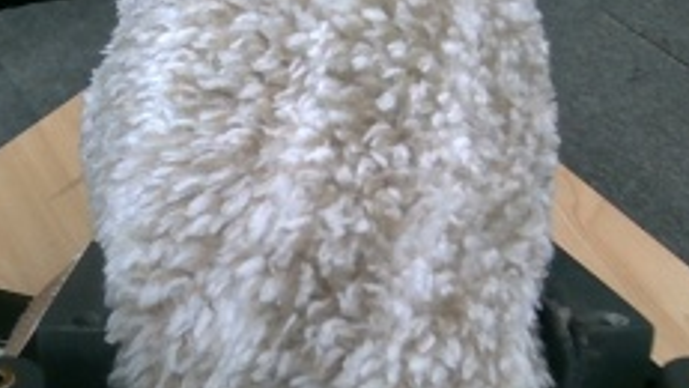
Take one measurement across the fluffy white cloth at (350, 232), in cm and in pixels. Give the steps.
Actual size ≈ 5.0 cm
Edge pixels: (98, 238), (545, 229)
Apparent size = √((545 - 98)² + (238 - 229)²) = 447 px
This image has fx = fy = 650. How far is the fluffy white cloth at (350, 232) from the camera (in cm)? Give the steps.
Depth = focal length × actual size / apparent size = 650 × 5.0 / 447 = 7.3 cm
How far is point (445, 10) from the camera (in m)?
0.072
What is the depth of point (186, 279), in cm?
6.9
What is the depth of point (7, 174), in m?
0.512
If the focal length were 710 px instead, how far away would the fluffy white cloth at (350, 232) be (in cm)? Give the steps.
Depth = focal length × actual size / apparent size = 710 × 5.0 / 447 = 7.9 cm
